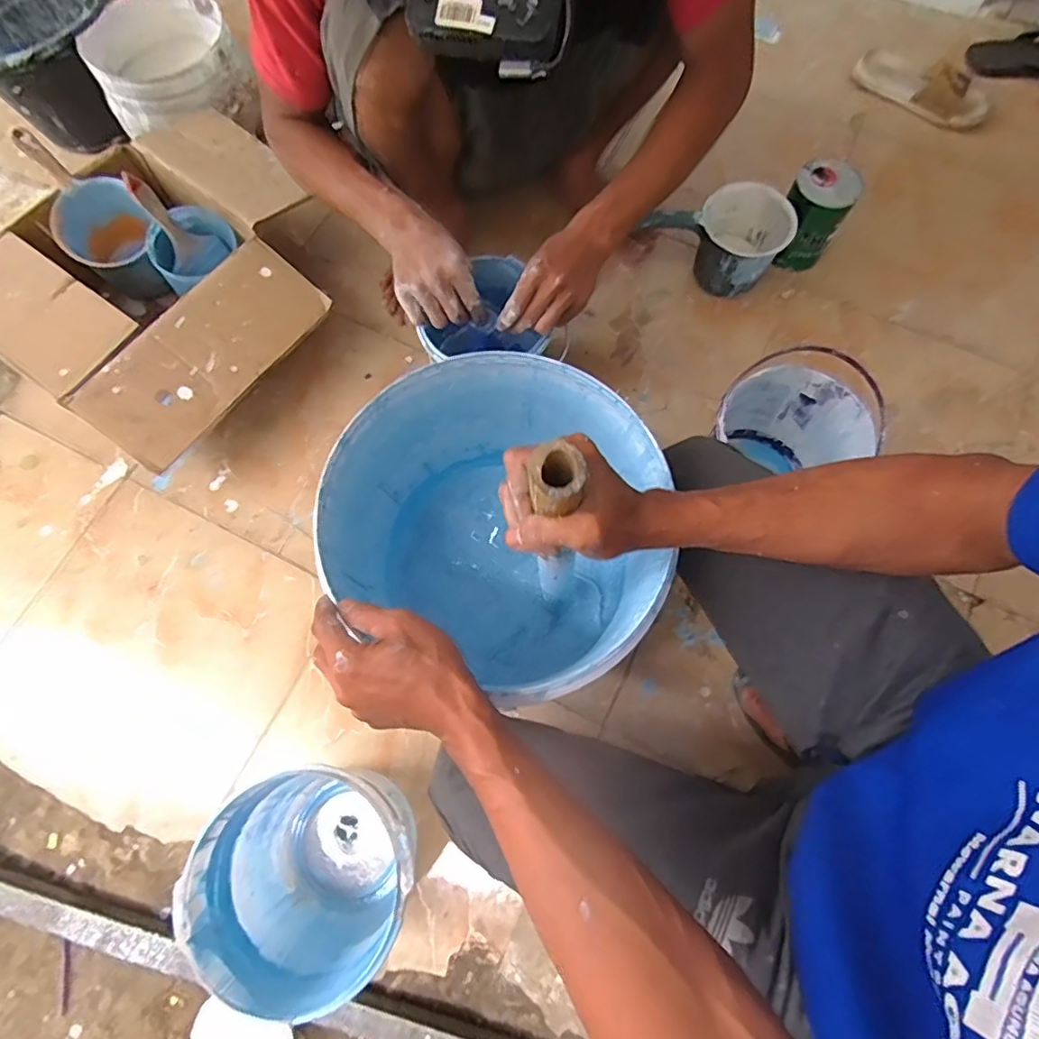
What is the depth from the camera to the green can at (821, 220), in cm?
93.6
